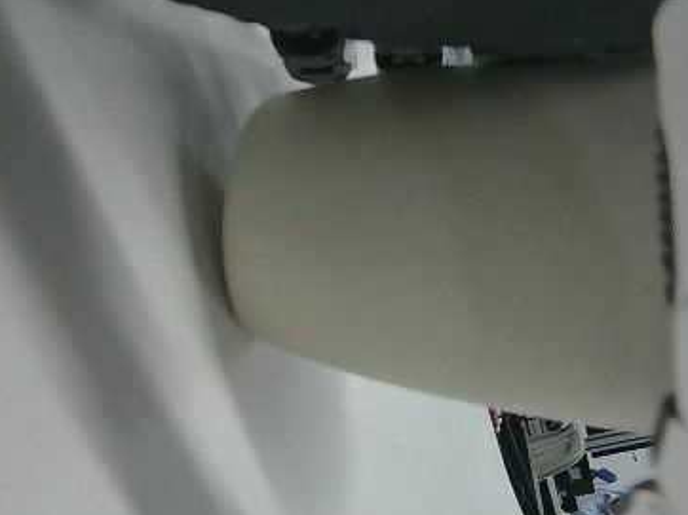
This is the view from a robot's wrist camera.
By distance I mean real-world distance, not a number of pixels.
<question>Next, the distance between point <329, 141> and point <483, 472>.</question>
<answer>Point <483, 472> lies at a distance from point <329, 141> of about 38.3 centimeters.</answer>
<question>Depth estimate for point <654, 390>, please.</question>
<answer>Point <654, 390> lies at roughly 12.0 centimeters from the camera.</answer>
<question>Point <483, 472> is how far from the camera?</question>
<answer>The estimated depth of point <483, 472> from the camera is 49.8 centimeters.</answer>
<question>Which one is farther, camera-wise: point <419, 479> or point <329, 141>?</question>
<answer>Between point <419, 479> and point <329, 141>, the one lying at greater depth is point <419, 479>.</answer>
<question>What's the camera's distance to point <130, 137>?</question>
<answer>Point <130, 137> lies at roughly 15.7 centimeters from the camera.</answer>
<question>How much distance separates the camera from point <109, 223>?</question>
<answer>The range from the camera to point <109, 223> is 14.2 centimeters.</answer>
